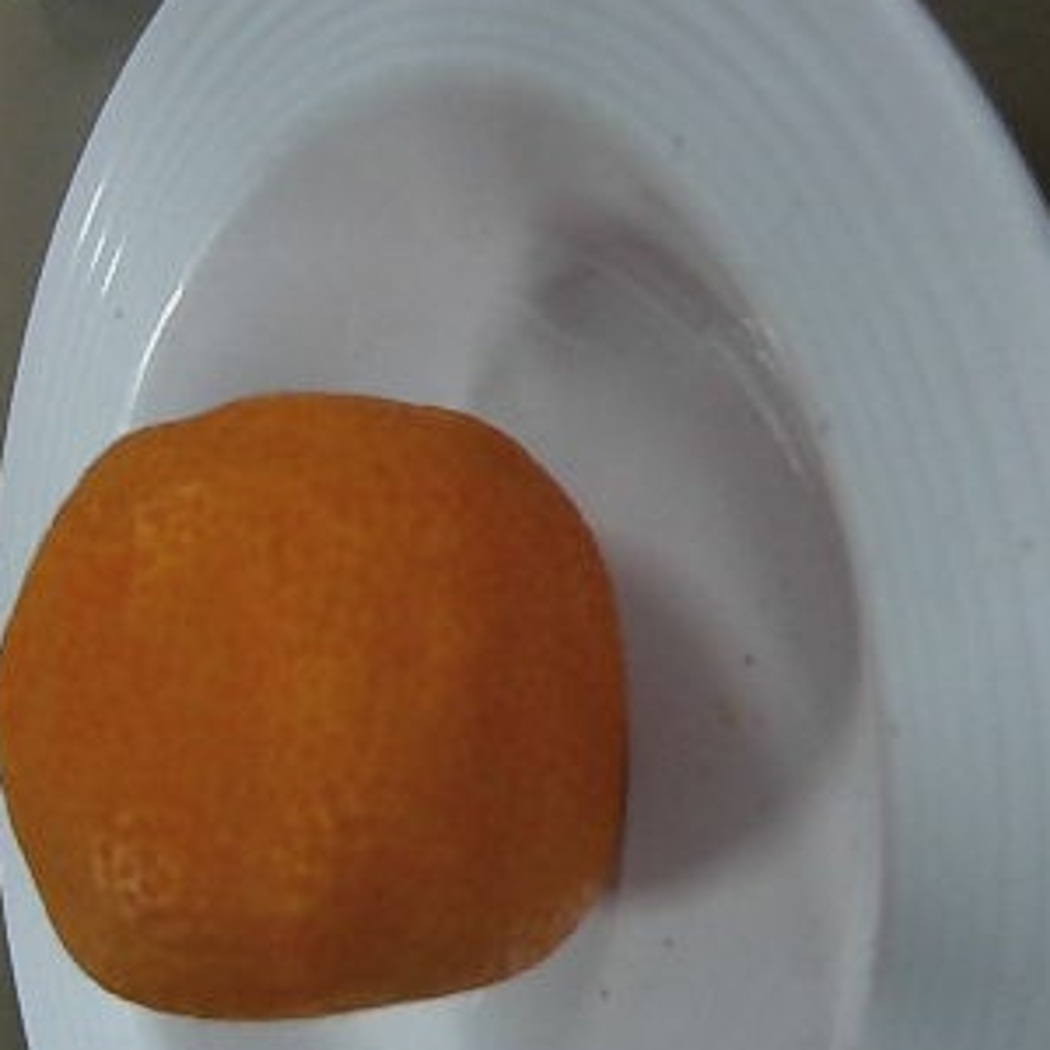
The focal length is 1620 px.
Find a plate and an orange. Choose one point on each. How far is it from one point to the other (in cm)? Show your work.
Plate: pixel (533, 117), depth ~ 17.9 cm
Orange: pixel (316, 729), depth ~ 15.6 cm
Offset in the image plane ~ 6.9 cm
Depth offset = 17.9 - 15.6 = 2.3 cm
Distance = sqrt(offset in the image plane**2 + depth offset**2) = sqrt(6.9**2 + 2.3**2) = 7.3 cm
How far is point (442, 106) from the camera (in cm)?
19.1
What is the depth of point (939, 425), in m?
0.13
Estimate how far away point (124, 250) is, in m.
0.25
